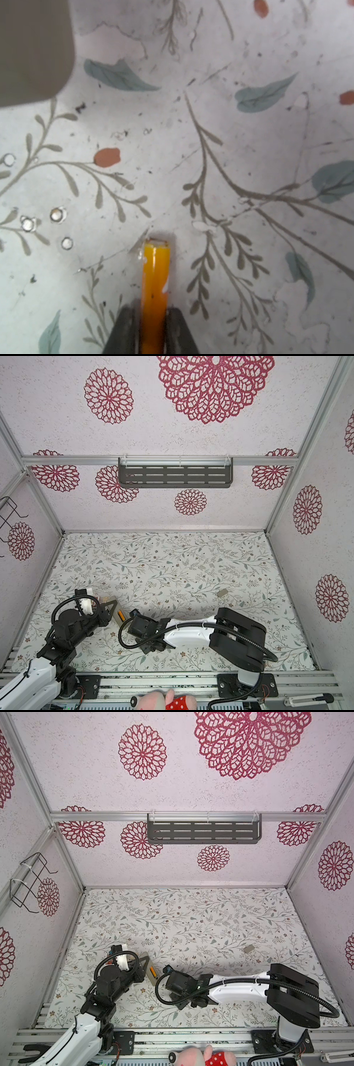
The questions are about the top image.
Input: Is moving up or moving down in the wrist cam view what aims the gripper at the loose battery seen at (155, 274)?
Output: up
